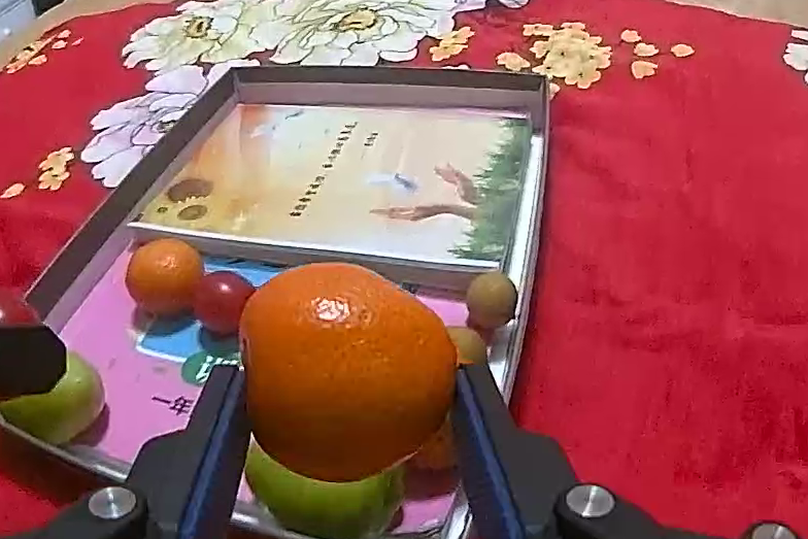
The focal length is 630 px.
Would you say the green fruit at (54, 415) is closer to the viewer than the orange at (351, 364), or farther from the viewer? farther
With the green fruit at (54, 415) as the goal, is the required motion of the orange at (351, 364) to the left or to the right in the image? left
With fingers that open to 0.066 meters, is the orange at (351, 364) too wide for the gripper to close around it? no
